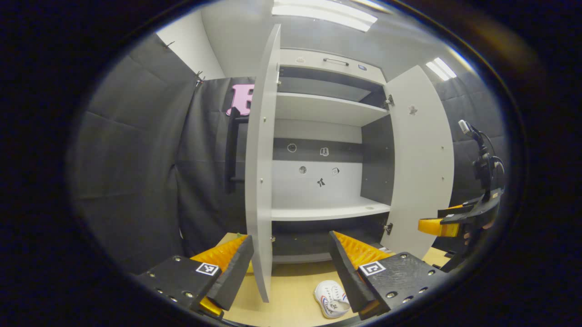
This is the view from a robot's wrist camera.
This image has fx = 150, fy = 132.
How far back is the surface at x=386, y=137 relative to the surface at x=296, y=260, as seen by the camera? No need to be exact. Don't use digits.
Answer: Seventeen centimetres
Camera-to-surface at x=349, y=266 range? No need to be exact. Don't use digits.
Answer: Eight centimetres
The surface at x=350, y=182 and the surface at x=209, y=142: which of them is farther from the lens?
Answer: The surface at x=209, y=142
From where this photo was taken, how far away is the surface at x=372, y=173? No need to be exact. Don't use digits.
Answer: Sixty-nine centimetres
Tell me the distance between the surface at x=372, y=173 and the surface at x=350, y=182. No need to be exact. Don't use digits.
Answer: Fifteen centimetres
